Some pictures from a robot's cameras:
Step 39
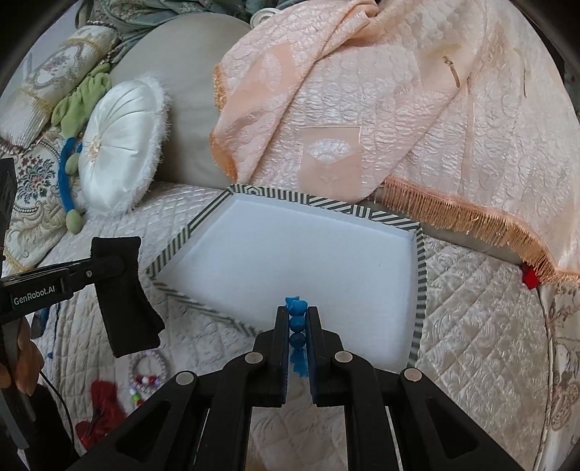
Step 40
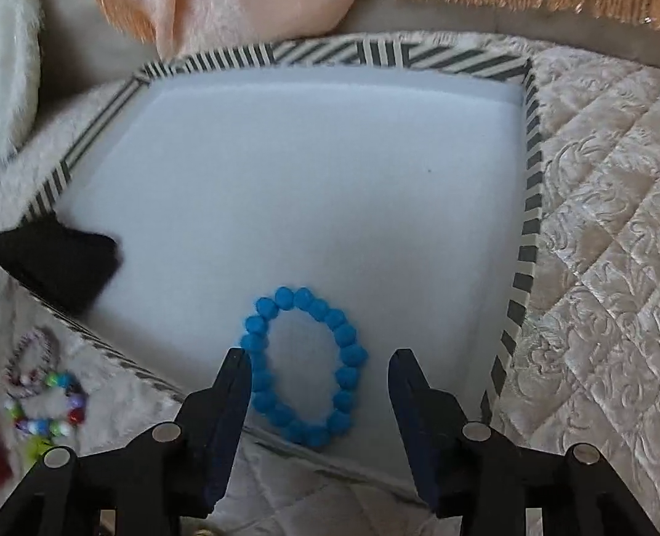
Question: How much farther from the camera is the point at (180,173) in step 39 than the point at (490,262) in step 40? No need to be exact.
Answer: 35 cm

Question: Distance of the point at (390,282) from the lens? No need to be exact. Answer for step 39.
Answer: approx. 26 cm

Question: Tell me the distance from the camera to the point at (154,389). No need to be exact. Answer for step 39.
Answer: approx. 17 cm

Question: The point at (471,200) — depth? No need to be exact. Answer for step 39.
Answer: approx. 24 cm

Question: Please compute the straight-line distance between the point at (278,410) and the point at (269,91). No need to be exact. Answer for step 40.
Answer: approx. 23 cm

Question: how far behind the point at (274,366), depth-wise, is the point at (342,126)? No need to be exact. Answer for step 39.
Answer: approx. 20 cm

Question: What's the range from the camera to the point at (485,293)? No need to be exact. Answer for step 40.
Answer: approx. 15 cm

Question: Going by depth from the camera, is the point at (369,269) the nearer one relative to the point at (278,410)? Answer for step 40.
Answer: nope

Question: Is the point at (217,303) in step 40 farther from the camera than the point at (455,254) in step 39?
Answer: nope

